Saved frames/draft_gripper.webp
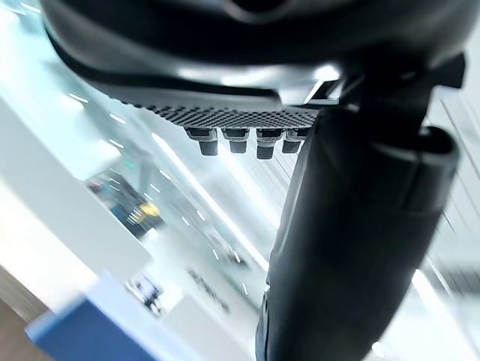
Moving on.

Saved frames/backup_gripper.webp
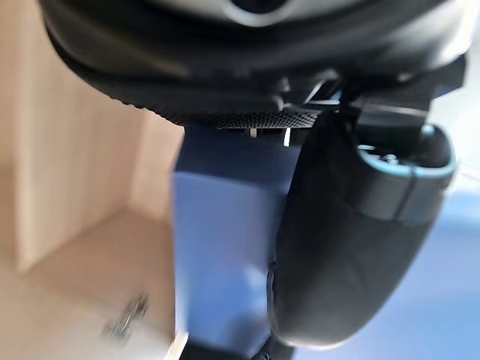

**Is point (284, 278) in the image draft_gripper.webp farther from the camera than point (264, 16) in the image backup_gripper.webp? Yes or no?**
yes

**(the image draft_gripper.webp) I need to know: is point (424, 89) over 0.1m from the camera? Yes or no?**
no

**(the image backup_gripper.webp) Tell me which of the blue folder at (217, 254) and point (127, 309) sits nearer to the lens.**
blue folder at (217, 254)

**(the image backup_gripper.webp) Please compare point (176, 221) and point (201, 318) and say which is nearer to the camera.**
point (176, 221)

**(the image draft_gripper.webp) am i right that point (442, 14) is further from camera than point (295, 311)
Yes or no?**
no

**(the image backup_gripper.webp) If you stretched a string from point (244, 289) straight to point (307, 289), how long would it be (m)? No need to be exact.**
0.04

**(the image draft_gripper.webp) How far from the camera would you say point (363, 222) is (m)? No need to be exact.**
0.05

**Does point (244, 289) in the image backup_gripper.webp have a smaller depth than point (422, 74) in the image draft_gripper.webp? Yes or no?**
no

